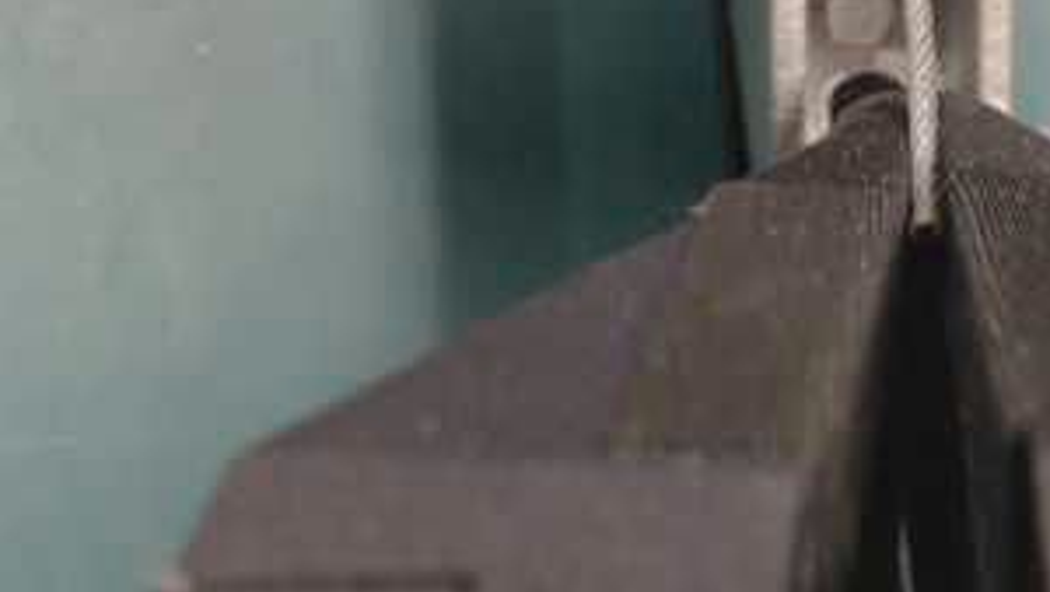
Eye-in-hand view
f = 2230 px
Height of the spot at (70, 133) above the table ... 0cm
